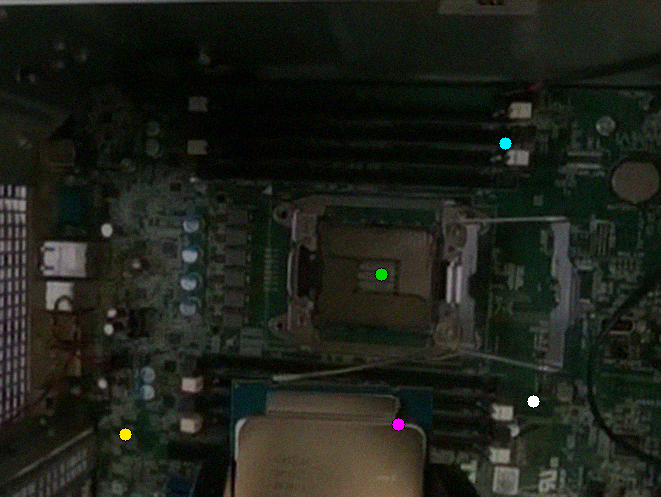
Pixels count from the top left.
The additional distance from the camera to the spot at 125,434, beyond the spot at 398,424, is 8.5 inches.
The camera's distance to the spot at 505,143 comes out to 12.8 inches.
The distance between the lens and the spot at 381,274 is 13.2 inches.
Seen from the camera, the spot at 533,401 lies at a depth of 13.0 inches.
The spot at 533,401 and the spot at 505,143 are 4.8 inches apart.
